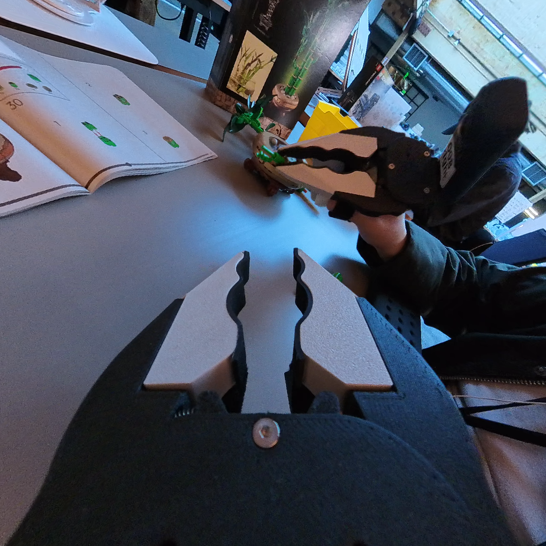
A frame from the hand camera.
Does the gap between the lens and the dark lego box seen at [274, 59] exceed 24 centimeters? Yes.
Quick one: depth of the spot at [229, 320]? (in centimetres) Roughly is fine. 8
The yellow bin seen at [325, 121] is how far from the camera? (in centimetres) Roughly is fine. 53
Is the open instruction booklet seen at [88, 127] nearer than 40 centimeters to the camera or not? Yes.
